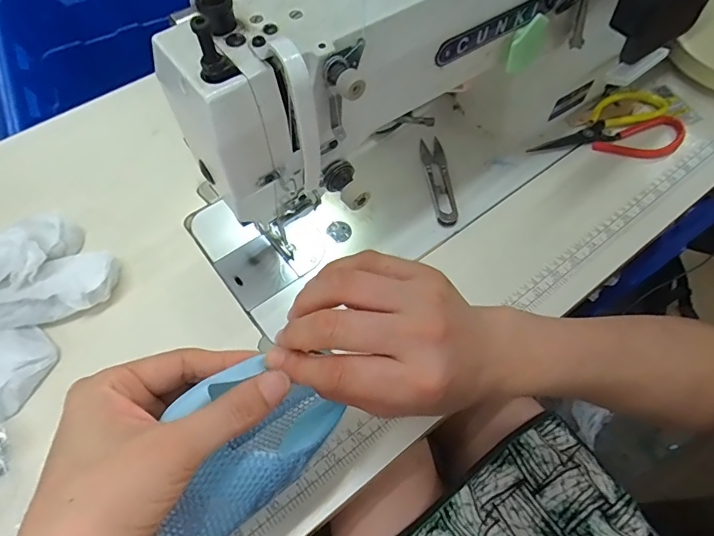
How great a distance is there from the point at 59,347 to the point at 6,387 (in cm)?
4.8

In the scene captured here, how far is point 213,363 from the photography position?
24.1 centimetres

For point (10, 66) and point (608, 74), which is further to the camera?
point (10, 66)

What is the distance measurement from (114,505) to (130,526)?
0.033 feet

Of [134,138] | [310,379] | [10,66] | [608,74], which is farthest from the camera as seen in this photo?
[10,66]

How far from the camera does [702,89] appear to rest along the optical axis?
50.7 centimetres

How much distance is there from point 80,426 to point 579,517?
47.7 cm

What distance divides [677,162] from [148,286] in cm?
55.1

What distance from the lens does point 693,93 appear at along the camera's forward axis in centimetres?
51.2

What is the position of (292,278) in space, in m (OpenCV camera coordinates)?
(-0.060, 0.010, 0.430)

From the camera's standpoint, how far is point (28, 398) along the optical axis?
372mm

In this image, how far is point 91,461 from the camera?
18.7cm

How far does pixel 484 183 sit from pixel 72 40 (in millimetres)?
989

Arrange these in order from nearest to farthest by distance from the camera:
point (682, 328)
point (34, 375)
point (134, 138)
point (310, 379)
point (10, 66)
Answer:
point (310, 379), point (682, 328), point (34, 375), point (134, 138), point (10, 66)

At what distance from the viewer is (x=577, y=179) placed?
0.490 metres

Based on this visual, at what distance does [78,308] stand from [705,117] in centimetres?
66.9

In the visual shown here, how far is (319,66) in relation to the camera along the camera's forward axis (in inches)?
10.05

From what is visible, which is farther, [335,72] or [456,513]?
[456,513]

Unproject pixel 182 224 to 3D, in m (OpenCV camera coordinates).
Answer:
(-0.174, -0.043, 0.459)

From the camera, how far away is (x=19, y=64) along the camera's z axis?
0.825m

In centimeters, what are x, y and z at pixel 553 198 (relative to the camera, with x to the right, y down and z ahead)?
(21.5, -7.6, 50.1)

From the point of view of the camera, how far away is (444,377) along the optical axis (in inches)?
8.55

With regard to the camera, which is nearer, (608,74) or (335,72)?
(335,72)
